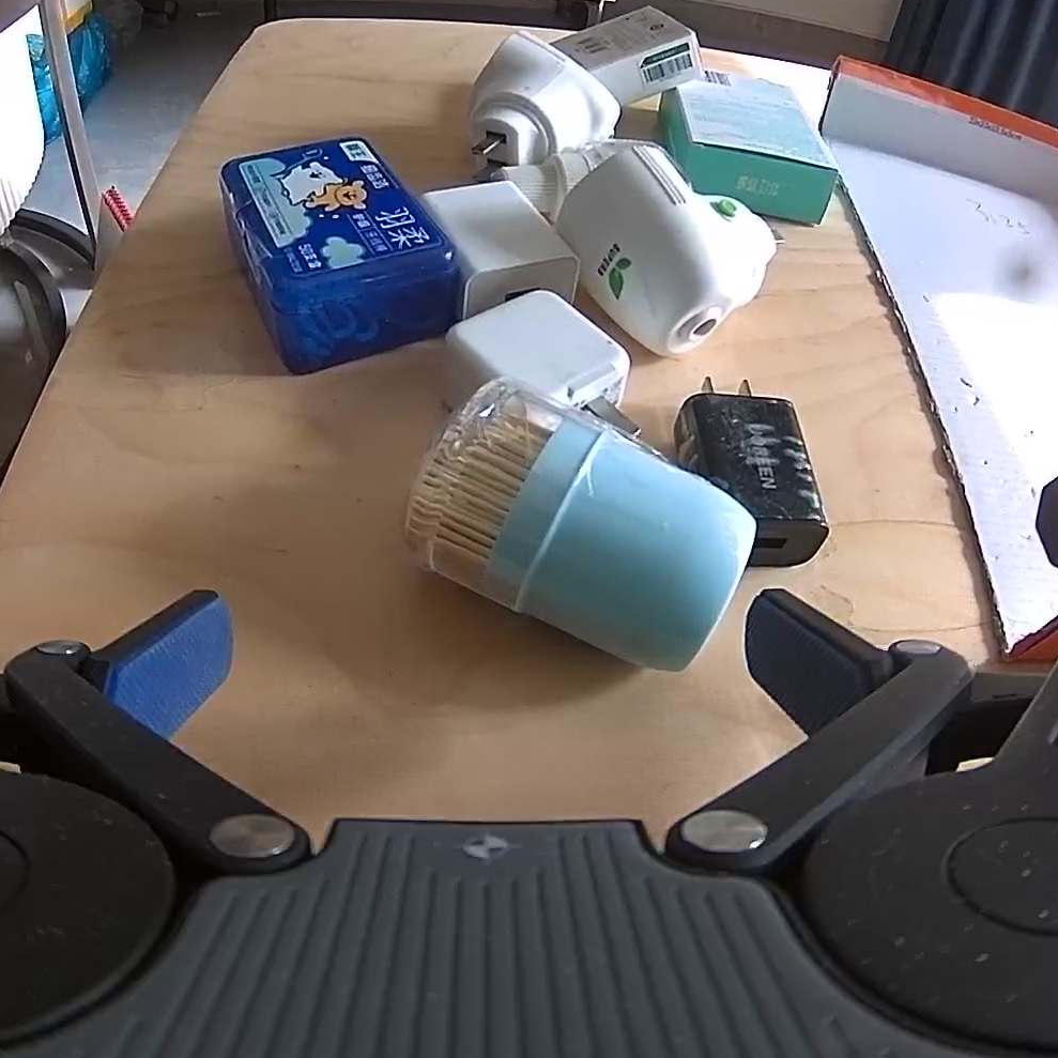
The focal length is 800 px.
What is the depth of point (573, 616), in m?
0.141
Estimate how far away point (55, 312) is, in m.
0.742
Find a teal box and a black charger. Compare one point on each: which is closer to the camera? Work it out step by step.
Teal box: pixel (748, 146), depth ≈ 29.3 cm
Black charger: pixel (759, 477), depth ≈ 16.9 cm
Depths: 16.9 < 29.3
Closer to the camera: black charger
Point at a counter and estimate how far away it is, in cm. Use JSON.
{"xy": [304, 627], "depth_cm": 16.2}
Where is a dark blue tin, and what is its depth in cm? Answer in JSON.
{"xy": [336, 253], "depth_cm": 19.8}
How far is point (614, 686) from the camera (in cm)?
15.8
